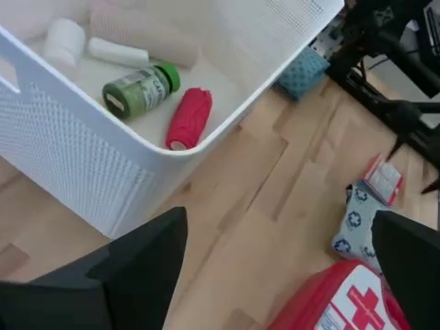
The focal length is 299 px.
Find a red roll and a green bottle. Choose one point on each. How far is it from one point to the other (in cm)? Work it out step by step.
Red roll: at (188, 118), depth ≈ 40.8 cm
Green bottle: at (139, 89), depth ≈ 38.3 cm
Offset across the image ≈ 6.7 cm
Depth offset = 40.8 − 38.3 = 2.5 cm
Straight-line distance = √(offset across the image² + depth offset²) = √(6.7² + 2.5²) = 7.2 cm
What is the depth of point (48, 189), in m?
0.309
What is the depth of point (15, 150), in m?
0.277
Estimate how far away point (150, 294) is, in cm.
7.7
